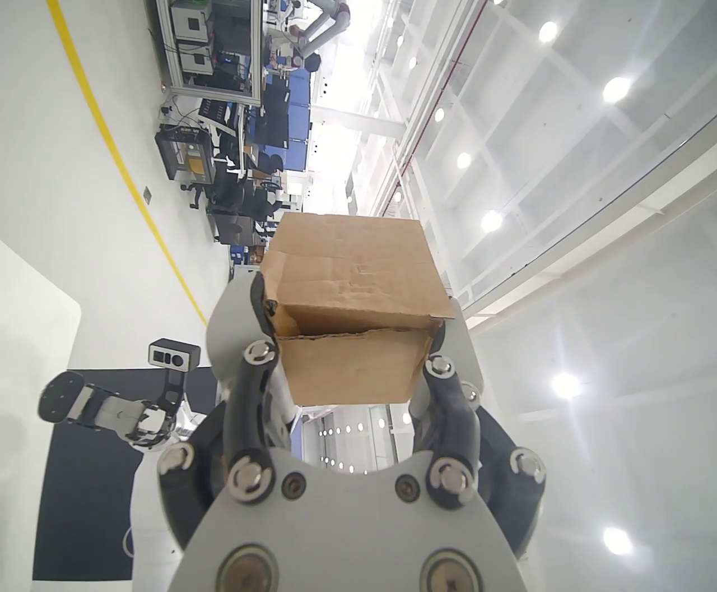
Let's figure out how wide the box seen at [357, 303] is.
(1) 1 inch
(2) 2 inches
(3) 3 inches
3
Measure longest side of the box seen at [357, 303]. [inches] A rough figure will do.
4 inches.
